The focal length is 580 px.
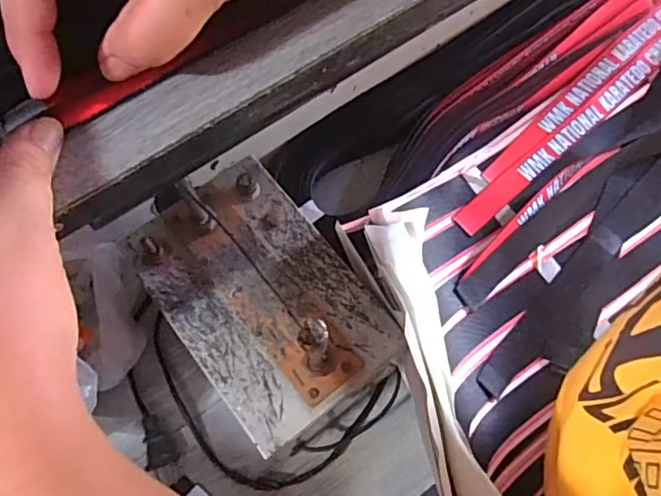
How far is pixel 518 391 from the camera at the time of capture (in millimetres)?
456

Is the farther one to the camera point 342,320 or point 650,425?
point 342,320

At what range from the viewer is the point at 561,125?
54.2 centimetres

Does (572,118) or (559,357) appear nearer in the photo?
(559,357)

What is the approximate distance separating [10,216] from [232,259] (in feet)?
0.68

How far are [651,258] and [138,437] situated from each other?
456 mm

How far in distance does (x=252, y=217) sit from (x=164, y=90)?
167 mm

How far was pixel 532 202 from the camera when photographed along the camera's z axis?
1.672 feet

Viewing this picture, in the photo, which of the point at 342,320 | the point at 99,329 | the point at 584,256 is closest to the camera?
the point at 342,320

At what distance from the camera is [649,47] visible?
57.0 cm

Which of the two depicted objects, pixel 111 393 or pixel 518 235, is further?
pixel 518 235

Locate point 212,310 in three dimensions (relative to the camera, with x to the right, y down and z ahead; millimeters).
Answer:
(-77, 40, 374)

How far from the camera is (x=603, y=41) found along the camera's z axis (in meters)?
0.57

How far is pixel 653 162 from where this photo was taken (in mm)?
527

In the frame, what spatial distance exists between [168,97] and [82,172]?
45 millimetres

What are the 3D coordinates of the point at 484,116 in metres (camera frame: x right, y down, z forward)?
(0.144, -0.123, 0.537)

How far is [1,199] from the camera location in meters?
0.18

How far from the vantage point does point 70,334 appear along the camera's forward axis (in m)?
0.17

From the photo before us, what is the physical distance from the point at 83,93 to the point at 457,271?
333mm

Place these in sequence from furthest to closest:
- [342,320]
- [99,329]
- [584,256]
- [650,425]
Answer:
[584,256]
[99,329]
[342,320]
[650,425]

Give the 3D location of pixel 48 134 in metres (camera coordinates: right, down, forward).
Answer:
(-0.106, -0.043, 0.217)

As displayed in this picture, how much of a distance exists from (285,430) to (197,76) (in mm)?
212

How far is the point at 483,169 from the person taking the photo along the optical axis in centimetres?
52.4
